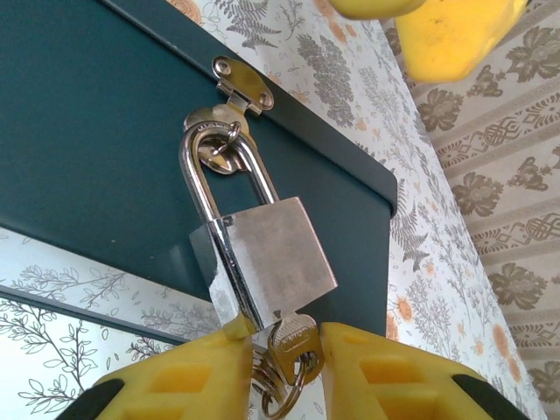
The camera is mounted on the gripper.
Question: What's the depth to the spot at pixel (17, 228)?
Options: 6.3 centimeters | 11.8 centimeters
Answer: 6.3 centimeters

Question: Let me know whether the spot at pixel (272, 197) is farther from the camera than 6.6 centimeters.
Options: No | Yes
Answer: Yes

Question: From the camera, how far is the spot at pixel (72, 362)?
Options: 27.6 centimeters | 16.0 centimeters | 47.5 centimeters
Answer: 16.0 centimeters

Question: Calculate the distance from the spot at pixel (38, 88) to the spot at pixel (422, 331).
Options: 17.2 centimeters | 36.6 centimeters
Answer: 36.6 centimeters

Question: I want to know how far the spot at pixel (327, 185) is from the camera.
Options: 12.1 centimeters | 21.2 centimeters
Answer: 12.1 centimeters

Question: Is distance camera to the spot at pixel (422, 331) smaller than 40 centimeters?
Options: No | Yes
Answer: Yes

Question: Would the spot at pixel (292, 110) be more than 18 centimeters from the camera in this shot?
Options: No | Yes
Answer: No

